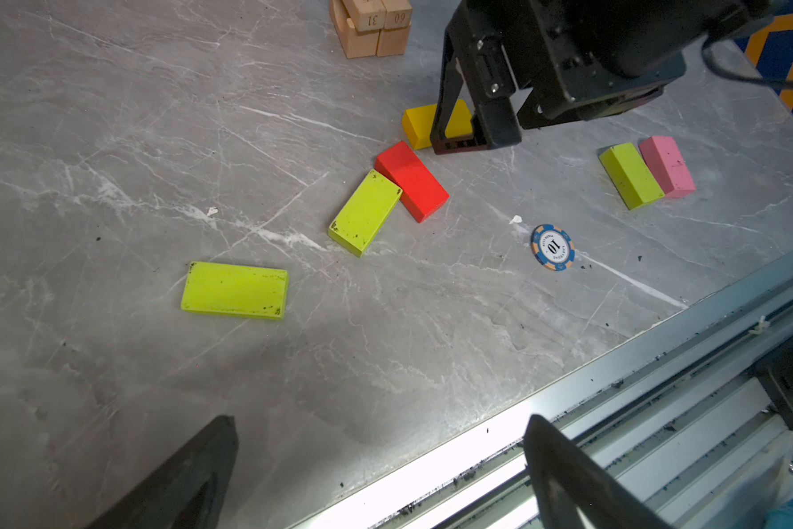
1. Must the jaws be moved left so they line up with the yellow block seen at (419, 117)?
No
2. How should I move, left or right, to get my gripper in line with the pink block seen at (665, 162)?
Pretty sure it's right.
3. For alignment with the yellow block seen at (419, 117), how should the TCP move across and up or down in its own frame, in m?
Aligning the claw with the yellow block seen at (419, 117) in the gripper frame takes 0.037 m to the right and 0.075 m up.
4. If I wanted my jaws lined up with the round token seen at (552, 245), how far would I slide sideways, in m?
0.153 m to the right, more or less.
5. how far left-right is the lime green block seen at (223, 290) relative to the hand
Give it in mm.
About 97 mm to the left, I think.
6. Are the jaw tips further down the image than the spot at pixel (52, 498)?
No.
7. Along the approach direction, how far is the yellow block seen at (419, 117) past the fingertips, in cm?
22.4 cm.
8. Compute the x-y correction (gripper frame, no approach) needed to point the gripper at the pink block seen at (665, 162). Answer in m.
To center the pink block seen at (665, 162) on the tool axis, the gripper moves 0.290 m to the right and 0.036 m up.
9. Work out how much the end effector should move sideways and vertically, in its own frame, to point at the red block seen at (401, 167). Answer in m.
Aligning the claw with the red block seen at (401, 167) in the tool frame takes 0.020 m to the right and 0.042 m up.
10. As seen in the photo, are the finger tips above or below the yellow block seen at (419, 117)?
In the photo, the finger tips are below the yellow block seen at (419, 117).
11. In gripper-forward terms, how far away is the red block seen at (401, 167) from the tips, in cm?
The red block seen at (401, 167) is 18.6 cm ahead.
